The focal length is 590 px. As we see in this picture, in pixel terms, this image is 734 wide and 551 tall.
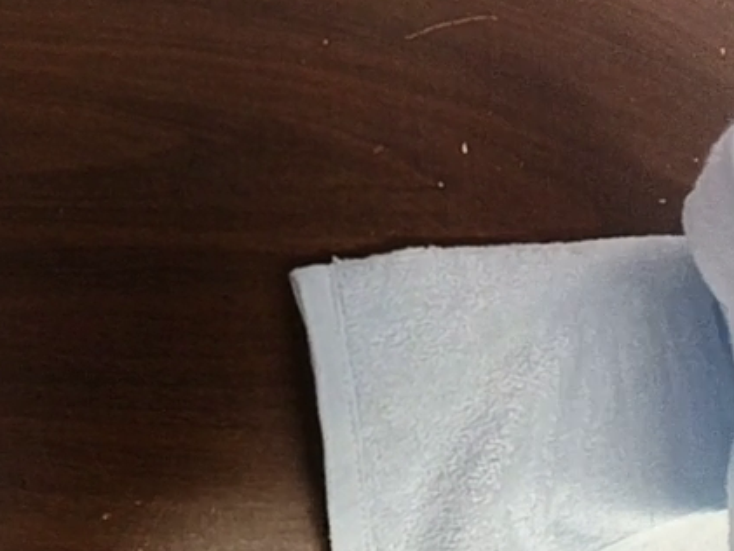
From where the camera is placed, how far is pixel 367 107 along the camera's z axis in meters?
0.226

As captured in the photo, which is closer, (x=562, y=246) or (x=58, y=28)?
(x=58, y=28)

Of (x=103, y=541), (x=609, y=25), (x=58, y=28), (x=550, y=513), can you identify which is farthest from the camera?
(x=609, y=25)

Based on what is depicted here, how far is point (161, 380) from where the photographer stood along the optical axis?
18.1cm

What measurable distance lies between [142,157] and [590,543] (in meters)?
0.239

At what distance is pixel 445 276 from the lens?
0.215 metres

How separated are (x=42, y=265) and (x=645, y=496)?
10.61 inches

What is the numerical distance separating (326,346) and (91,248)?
0.086 meters

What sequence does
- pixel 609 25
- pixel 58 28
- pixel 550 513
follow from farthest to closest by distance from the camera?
pixel 609 25, pixel 550 513, pixel 58 28

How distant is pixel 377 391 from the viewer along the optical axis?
0.201 m

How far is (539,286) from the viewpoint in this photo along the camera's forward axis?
232 mm

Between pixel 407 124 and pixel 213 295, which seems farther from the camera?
pixel 407 124

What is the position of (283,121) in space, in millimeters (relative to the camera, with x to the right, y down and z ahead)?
(-31, -58, 212)

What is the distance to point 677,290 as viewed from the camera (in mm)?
266

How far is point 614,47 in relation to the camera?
0.952ft

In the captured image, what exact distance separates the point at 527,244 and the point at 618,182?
0.076m

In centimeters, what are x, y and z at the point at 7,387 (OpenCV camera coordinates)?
(-11.5, 3.6, 16.2)

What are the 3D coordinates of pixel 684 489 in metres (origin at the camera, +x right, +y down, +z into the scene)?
(0.160, 0.103, 0.250)

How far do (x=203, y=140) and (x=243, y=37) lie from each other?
1.87 inches

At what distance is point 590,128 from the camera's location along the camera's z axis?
269 mm

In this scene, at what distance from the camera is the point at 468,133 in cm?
24.1

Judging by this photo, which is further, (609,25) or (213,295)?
(609,25)

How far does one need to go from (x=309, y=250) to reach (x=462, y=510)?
11.2 centimetres
